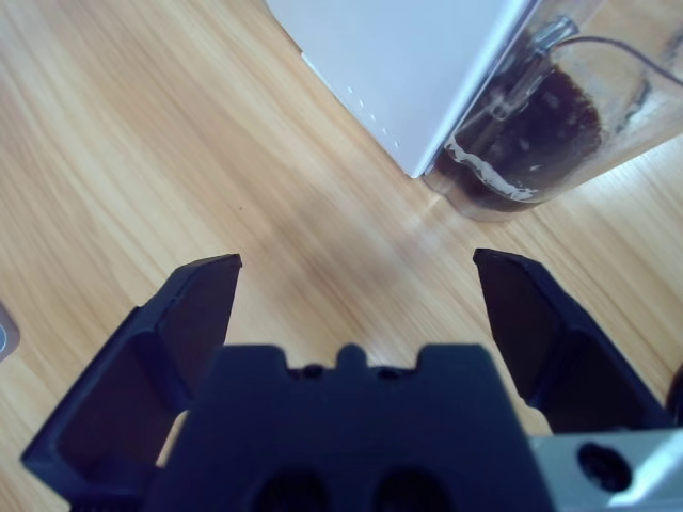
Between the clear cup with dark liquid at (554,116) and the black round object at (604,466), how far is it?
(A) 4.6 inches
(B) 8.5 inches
A
